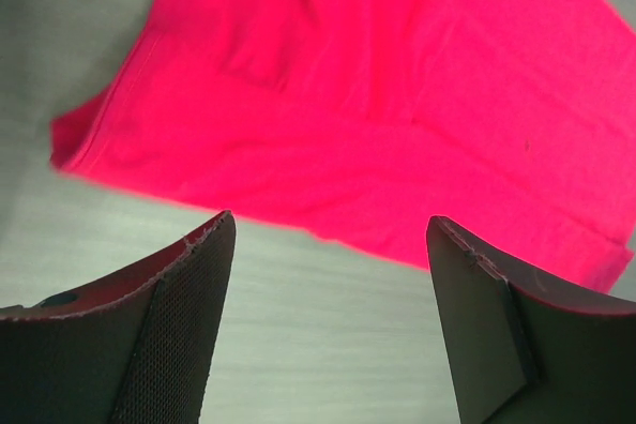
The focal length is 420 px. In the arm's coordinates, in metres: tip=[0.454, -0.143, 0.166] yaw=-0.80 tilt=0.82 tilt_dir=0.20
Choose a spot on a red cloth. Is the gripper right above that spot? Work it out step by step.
Red cloth: pixel (348, 76)
Going straight down, the gripper lands at: (223, 155)
Error right in the image: about 0.090 m
Error up in the image: about 0.049 m
Image right, in the arm's axes = (cos(yaw), sin(yaw)) = (cos(-0.80), sin(-0.80)) = (0.697, -0.717)
Image up, in the arm's axes = (-sin(yaw), cos(yaw)) = (0.717, 0.697)
Move = error right * image right + error up * image up = 0.090 * (0.697, -0.717) + 0.049 * (0.717, 0.697) = (0.098, -0.030) m
Goal = tip + move = (0.454, -0.143) + (0.098, -0.030) = (0.552, -0.173) m
Length of the move = sqrt(0.098^2 + (-0.030)^2) = 0.102 m
Lined up (within 0.02 m)? 0.102 >= 0.02, so no
